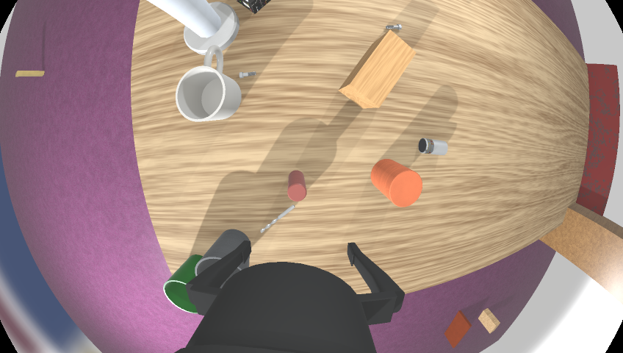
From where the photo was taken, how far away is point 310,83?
0.299 metres

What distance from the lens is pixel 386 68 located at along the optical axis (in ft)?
0.772

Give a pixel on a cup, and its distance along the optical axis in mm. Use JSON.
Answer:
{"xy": [178, 288], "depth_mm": 318}

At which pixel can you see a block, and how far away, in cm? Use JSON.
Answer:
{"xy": [377, 71], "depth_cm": 23.6}

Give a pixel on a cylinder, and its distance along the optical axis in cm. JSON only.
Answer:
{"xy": [296, 186], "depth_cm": 27.0}

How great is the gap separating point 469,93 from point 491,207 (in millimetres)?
296

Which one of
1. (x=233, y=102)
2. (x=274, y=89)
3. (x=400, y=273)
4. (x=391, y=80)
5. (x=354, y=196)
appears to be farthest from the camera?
(x=400, y=273)

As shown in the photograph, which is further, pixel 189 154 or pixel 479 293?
pixel 479 293

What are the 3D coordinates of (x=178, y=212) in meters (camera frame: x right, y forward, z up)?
(-0.246, 0.338, -0.066)

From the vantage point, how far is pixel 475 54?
0.968 feet

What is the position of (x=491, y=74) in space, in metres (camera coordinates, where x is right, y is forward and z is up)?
(0.393, 0.309, 0.222)

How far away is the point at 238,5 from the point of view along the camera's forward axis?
0.249 m

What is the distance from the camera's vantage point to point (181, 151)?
309mm

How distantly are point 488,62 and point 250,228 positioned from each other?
1.954 ft

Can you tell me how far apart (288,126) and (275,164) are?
63 millimetres

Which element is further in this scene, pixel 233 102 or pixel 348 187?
pixel 348 187

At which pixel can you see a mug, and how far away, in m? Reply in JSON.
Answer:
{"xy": [208, 91], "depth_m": 0.283}

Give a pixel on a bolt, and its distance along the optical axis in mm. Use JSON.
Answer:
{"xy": [246, 74], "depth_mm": 279}

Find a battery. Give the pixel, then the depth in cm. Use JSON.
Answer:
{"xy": [433, 146], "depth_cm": 31.6}

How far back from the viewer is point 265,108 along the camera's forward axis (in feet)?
0.996

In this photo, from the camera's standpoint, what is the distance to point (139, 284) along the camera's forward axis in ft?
3.797

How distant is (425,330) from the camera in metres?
1.603

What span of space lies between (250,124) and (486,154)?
1.587 ft
